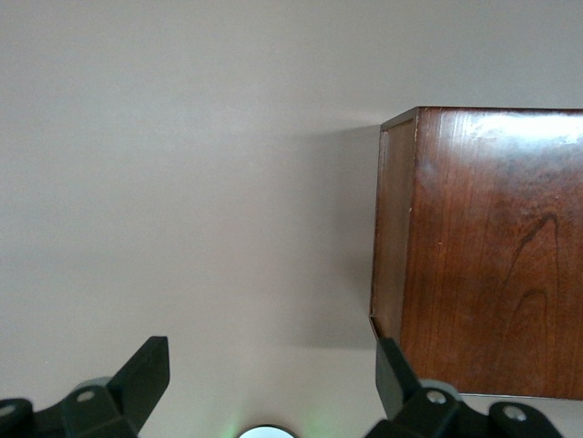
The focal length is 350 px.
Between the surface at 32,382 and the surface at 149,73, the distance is 648 millimeters.
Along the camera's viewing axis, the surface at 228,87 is 591 millimeters out.
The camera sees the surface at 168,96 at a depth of 597 millimeters.
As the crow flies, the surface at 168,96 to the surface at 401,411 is 615 millimeters.
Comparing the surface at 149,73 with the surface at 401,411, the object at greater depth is the surface at 149,73.
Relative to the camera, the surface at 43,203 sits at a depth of 639 millimeters.
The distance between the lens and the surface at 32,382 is 703 millimeters.
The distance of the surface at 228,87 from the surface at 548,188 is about 481 millimeters.
